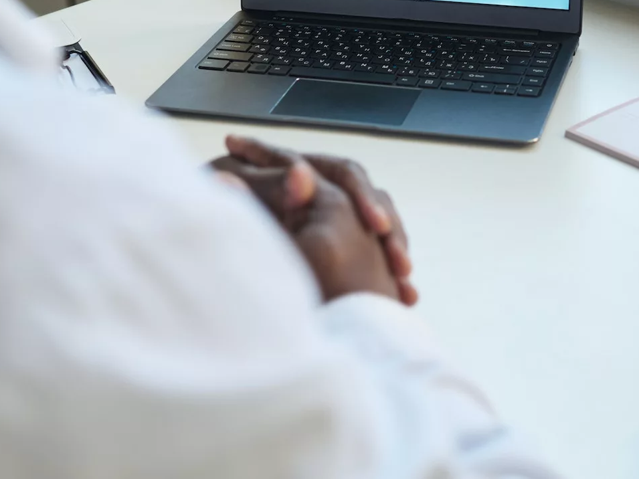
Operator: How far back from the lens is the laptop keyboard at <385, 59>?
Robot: ~1.49 m
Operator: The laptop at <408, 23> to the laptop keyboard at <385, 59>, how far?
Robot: ~0.07 m
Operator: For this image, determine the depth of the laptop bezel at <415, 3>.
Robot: ~1.55 m
